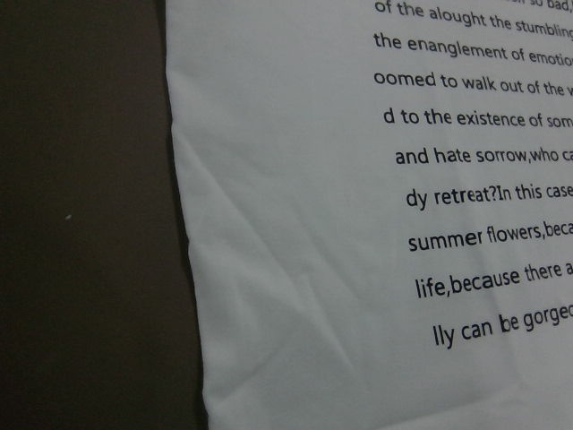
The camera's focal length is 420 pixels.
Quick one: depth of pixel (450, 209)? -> 216 mm
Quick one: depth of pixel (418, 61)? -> 232 mm
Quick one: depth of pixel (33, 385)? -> 141 mm
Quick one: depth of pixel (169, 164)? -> 173 mm
